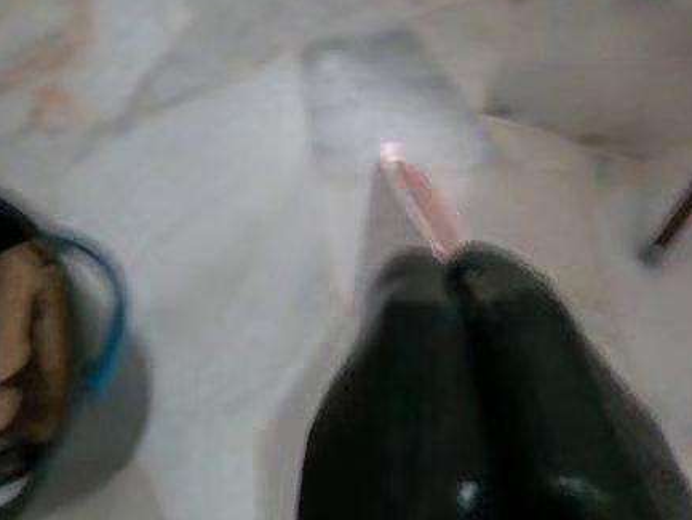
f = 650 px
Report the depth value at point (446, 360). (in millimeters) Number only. 63
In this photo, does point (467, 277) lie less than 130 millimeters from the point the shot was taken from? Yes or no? yes
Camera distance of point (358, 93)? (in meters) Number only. 0.826
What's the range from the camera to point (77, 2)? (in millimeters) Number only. 850
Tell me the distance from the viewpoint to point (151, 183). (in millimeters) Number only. 800
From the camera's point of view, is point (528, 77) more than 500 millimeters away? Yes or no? yes
